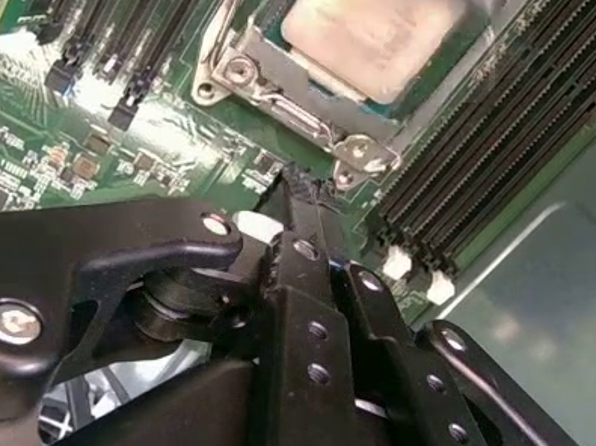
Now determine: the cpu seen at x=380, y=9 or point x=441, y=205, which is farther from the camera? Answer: Point x=441, y=205.
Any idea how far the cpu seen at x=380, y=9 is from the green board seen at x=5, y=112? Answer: 12.1cm.
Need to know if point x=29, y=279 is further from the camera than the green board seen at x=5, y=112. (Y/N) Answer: N.
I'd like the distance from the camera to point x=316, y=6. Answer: 17.3cm.
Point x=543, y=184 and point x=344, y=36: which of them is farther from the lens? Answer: Point x=543, y=184.
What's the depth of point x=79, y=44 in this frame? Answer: 17.3cm.
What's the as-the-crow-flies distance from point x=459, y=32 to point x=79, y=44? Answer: 11.3cm.
